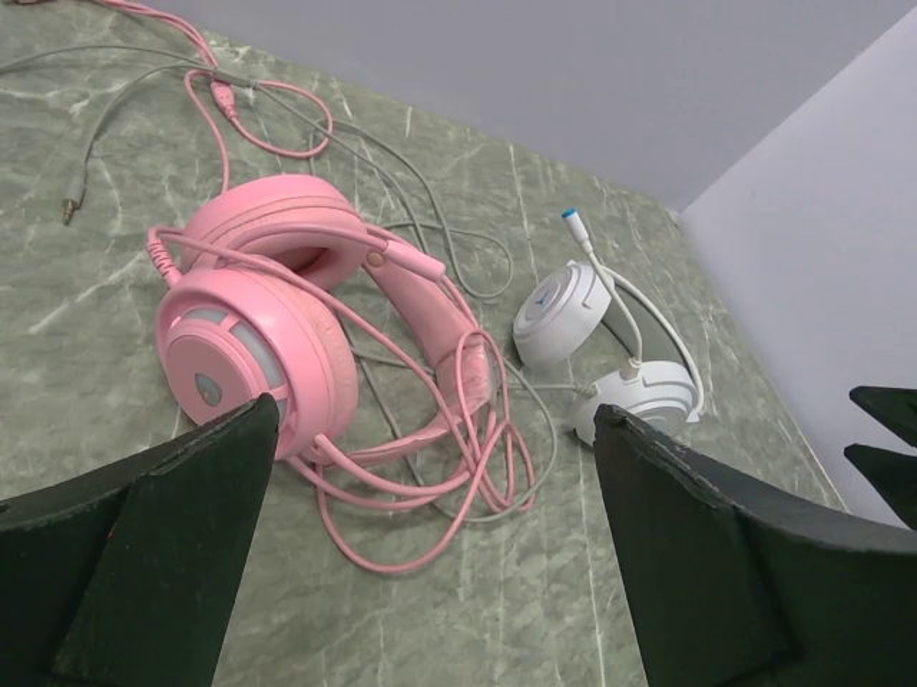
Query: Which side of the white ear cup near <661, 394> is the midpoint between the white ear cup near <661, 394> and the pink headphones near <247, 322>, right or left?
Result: left
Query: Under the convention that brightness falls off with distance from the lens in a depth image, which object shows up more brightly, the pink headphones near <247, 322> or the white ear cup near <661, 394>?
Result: the pink headphones
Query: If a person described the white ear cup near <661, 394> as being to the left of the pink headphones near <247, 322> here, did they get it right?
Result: no
